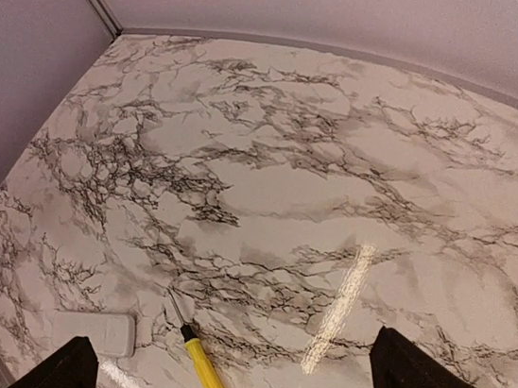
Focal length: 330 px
### Gripper shoves the white remote control sideways, camera view: which way does it go, right or left?
Left.

### If the goal is to get the white remote control farther from the photo's vertical midline, should I tap its right or left side?
Right.

